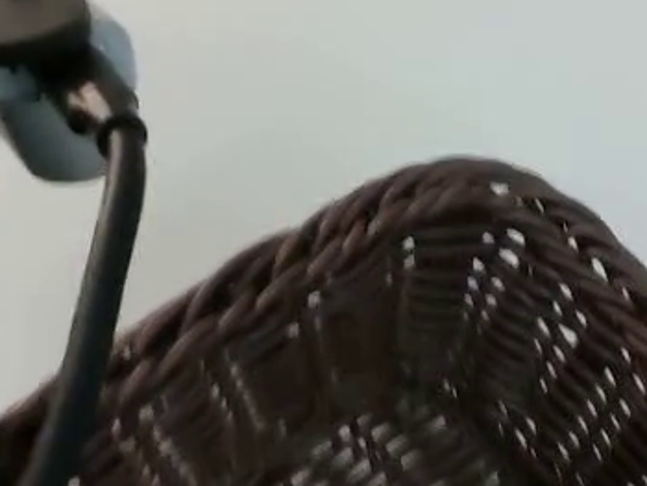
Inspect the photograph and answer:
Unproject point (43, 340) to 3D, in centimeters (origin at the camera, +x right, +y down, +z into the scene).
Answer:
(-10.9, 3.8, 44.0)

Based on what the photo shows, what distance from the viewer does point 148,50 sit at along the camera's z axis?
523mm

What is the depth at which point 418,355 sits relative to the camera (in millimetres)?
371

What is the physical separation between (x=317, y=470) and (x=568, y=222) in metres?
0.119

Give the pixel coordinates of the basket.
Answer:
[485,333]

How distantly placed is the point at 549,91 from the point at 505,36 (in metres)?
0.038

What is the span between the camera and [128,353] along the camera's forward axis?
29.0 cm

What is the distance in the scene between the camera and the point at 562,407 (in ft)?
1.128

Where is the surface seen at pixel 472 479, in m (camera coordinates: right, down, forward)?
(0.049, 0.078, 0.365)

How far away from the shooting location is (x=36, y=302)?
450 millimetres

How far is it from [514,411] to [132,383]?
0.438 ft

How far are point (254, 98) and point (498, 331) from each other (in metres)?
0.199

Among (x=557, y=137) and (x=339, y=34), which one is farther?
(x=339, y=34)

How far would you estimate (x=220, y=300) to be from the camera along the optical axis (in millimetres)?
298

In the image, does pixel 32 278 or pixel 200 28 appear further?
pixel 200 28

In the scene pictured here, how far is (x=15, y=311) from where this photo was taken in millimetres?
448

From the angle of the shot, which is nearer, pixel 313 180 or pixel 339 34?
pixel 313 180

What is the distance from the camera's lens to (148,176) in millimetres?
483
